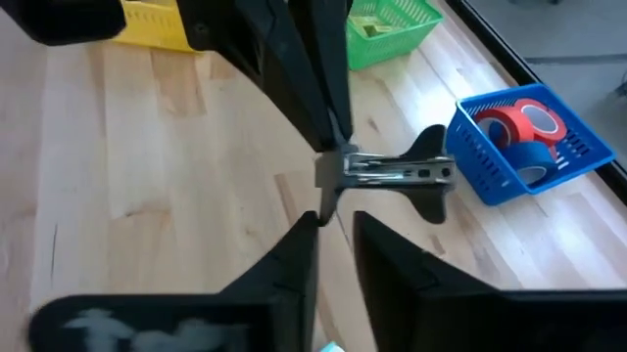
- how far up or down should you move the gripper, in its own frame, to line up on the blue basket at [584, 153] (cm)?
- 4.4 cm down
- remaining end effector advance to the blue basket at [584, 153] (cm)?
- 24.0 cm
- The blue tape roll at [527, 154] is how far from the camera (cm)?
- 29.8 cm
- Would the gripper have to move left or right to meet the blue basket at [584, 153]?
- right
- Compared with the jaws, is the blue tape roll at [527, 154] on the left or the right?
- right
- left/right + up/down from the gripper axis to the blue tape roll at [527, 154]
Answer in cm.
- 19.3 cm right / 3.1 cm down
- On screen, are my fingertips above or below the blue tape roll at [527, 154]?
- below
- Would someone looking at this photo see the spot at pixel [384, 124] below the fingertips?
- no
